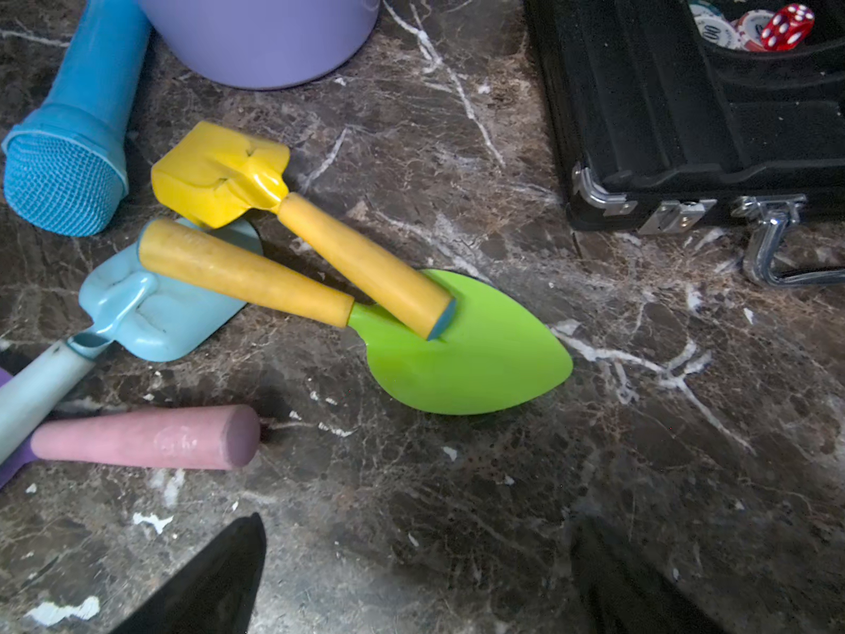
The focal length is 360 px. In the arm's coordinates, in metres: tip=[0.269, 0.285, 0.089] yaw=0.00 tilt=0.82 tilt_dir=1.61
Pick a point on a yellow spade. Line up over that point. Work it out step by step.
Yellow spade: pixel (218, 173)
Where the gripper would land: (421, 504)
Offset right in the picture ≈ -0.109 m
Offset up in the picture ≈ 0.154 m
Picture right, in the arm's axes = (cos(yaw), sin(yaw)) = (cos(0.00), sin(0.00)) = (1.000, 0.000)
Picture up, in the arm's axes = (-sin(yaw), cos(yaw)) = (0.000, 1.000)
Move = offset right × picture right + offset up × picture up = -0.109 × (1.000, 0.000) + 0.154 × (0.000, 1.000) = (-0.109, 0.154) m
Goal = tip + move = (0.269, 0.285) + (-0.109, 0.154) = (0.160, 0.439) m
Distance to move = √((-0.109)² + 0.154²) = 0.189 m
Lined up to begin with (within 0.02 m)? 0.189 ≥ 0.02, so no
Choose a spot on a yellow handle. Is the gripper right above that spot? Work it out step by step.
Yellow handle: pixel (186, 255)
Where the gripper would land: (421, 504)
Offset right in the picture ≈ -0.111 m
Offset up in the picture ≈ 0.102 m
Picture right, in the arm's axes = (cos(yaw), sin(yaw)) = (cos(0.00), sin(0.00)) = (1.000, 0.000)
Picture up, in the arm's axes = (-sin(yaw), cos(yaw)) = (0.000, 1.000)
Move = offset right × picture right + offset up × picture up = -0.111 × (1.000, 0.000) + 0.102 × (0.000, 1.000) = (-0.111, 0.102) m
Goal = tip + move = (0.269, 0.285) + (-0.111, 0.102) = (0.158, 0.387) m
Distance to move = √((-0.111)² + 0.102²) = 0.151 m
Lined up (within 0.02 m)? 0.151 ≥ 0.02, so no
